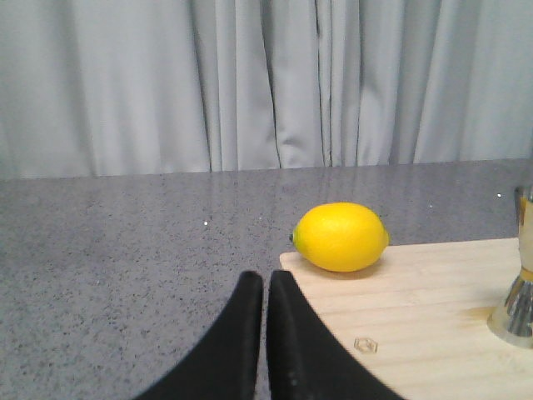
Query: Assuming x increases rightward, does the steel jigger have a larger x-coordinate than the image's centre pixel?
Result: yes
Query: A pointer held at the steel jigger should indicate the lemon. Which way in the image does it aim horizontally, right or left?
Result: left
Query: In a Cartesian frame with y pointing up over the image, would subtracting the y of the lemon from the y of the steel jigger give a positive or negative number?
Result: negative
